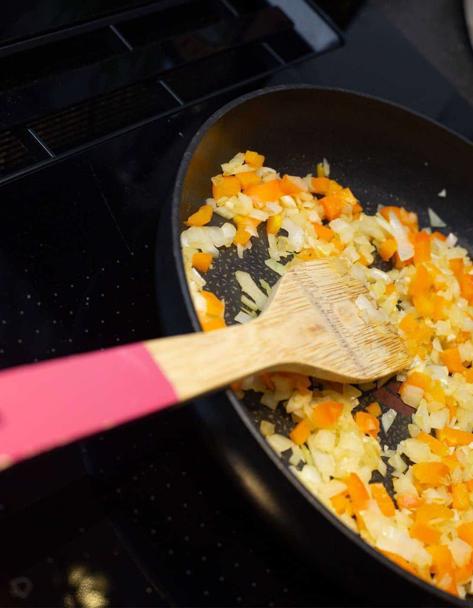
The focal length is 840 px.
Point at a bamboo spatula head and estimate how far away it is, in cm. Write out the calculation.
Position in the image: (330, 326)
Endpoints: (277, 284), (392, 372)
Size in the image = sqrt((392 - 277)**2 + (372 - 284)**2) = 145 px
Physical size ~ 6.2 cm
Depth = focal length * physical size / size in the image = 840 * 6.2 / 145 = 35.9 cm
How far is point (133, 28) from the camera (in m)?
0.46
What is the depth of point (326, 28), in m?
0.52
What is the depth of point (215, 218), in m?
0.40
